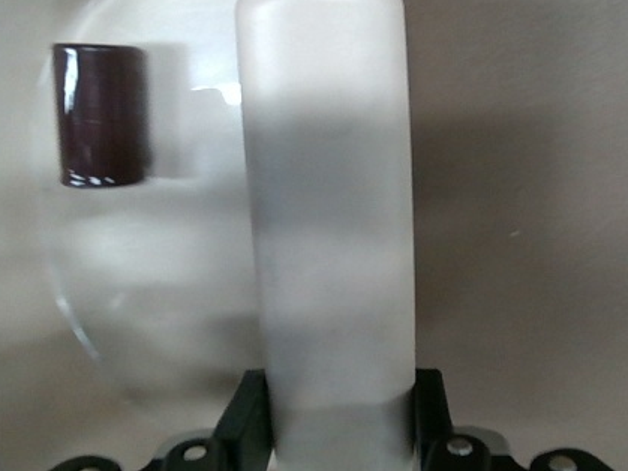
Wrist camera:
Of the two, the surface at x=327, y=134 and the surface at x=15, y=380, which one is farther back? surface at x=15, y=380
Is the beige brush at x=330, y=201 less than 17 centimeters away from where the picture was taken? yes
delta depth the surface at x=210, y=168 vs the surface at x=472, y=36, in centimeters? 5.1
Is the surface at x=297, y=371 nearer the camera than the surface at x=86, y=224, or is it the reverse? surface at x=297, y=371
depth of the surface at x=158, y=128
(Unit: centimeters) 22.8
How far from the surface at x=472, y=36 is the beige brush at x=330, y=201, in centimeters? 8.1
